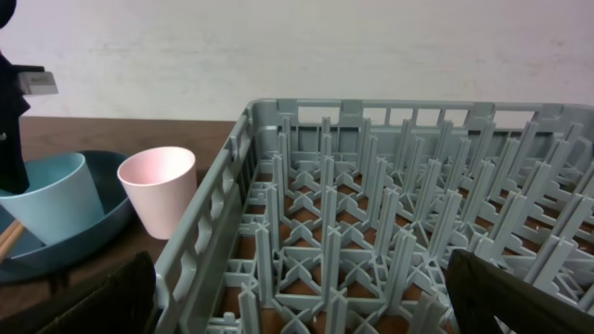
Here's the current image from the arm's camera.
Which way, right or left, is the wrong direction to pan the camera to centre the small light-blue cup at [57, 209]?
right
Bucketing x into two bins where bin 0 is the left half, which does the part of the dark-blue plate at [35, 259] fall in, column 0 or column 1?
column 0
